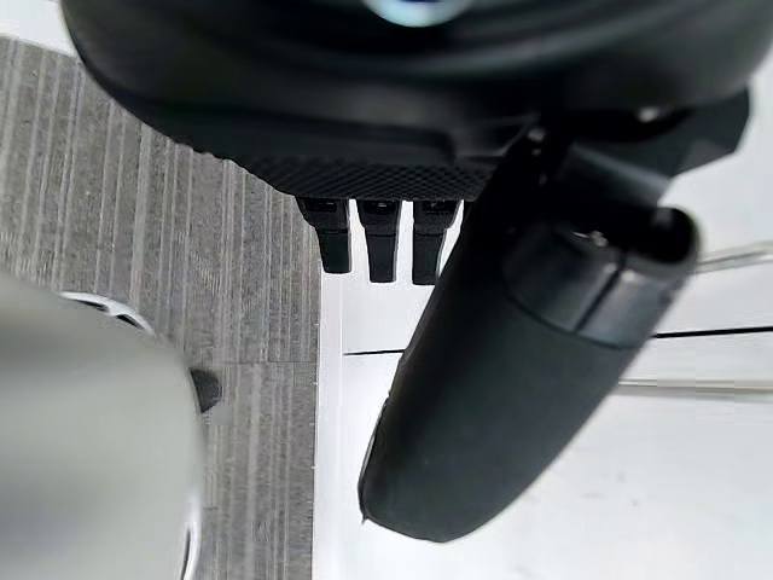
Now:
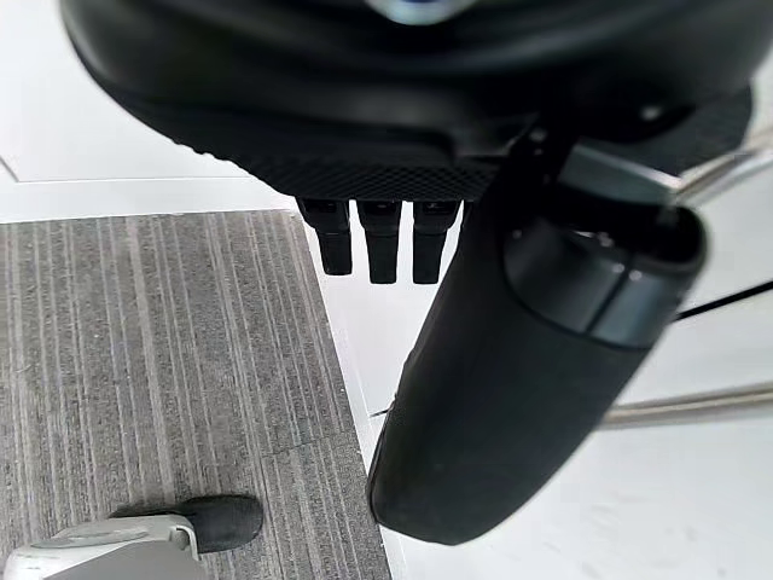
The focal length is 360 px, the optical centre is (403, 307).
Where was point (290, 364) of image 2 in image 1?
[275, 285]
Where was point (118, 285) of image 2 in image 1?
[122, 148]
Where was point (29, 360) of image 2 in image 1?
[10, 194]
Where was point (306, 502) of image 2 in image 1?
[257, 414]
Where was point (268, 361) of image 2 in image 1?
[255, 276]
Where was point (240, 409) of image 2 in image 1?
[218, 311]
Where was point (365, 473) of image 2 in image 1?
[316, 403]
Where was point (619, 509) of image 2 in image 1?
[574, 459]
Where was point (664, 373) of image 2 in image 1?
[650, 373]
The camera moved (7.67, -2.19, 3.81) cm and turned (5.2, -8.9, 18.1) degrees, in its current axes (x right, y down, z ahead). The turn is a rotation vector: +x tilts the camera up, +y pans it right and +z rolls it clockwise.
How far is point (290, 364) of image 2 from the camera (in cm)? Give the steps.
In image 1: (275, 285)
Lens distortion: small
Corrected for the turn = (275, 285) rotated by (-5.2, 8.9, -18.1) degrees = (339, 348)
Disparity in x = 339 - 290 = 49 px
Pixels from centre = 339 - 403 = -64 px
Depth = (focal length * move right - pixels from centre * move ahead) / disparity = (360 * 7.67 - (-64) * 3.81) / 49 = (2761.2 - (-243.84)) / 49 = 3005.04 / 49 = 61.3 cm
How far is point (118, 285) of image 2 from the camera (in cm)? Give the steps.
In image 1: (122, 148)
Lens distortion: small
Corrected for the turn = (122, 148) rotated by (-5.2, 8.9, -18.1) degrees = (182, 273)
Disparity in x = 182 - 118 = 64 px
Pixels from centre = 182 - 403 = -221 px
Depth = (focal length * move right - pixels from centre * move ahead) / disparity = (360 * 7.67 - (-221) * 3.81) / 64 = (2761.2 - (-842.01)) / 64 = 3603.21 / 64 = 56.3 cm
